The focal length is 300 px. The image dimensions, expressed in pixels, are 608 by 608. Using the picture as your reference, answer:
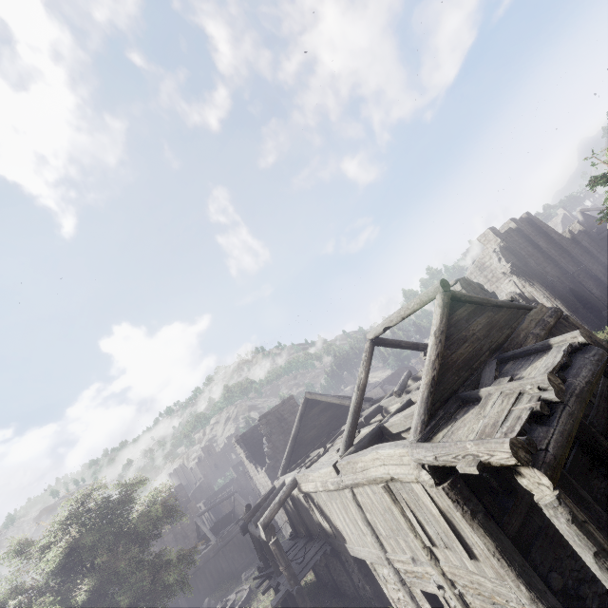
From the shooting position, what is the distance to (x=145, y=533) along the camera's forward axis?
17750 mm

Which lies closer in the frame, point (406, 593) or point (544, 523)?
point (544, 523)

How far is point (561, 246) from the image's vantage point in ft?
100

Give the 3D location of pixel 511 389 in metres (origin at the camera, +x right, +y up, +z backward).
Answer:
(4.72, -1.93, -6.91)

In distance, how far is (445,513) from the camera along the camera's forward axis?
6.86 meters

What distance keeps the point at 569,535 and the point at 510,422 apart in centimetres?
178

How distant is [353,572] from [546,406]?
11.4 meters

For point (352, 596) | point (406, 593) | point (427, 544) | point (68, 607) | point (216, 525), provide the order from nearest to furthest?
1. point (427, 544)
2. point (406, 593)
3. point (352, 596)
4. point (68, 607)
5. point (216, 525)

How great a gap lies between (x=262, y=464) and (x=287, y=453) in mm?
14748

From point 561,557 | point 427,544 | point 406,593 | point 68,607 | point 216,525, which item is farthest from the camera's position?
point 216,525

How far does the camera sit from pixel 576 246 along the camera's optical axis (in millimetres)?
32938

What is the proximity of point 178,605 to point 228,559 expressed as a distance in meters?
5.03

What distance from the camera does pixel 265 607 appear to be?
18.8 meters

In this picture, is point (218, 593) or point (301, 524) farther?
point (218, 593)

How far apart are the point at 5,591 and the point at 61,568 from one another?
2109mm

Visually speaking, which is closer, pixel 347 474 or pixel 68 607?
pixel 347 474

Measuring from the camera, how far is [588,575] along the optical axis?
6.32 metres

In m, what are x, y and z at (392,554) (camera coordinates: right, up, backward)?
(2.71, -7.64, -9.28)

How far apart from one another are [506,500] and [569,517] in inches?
102

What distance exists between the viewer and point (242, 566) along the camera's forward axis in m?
30.0

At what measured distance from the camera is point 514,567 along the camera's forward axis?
580 cm

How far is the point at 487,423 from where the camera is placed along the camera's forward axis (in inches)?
248

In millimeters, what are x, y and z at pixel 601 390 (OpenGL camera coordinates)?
(9552, -2788, -9750)
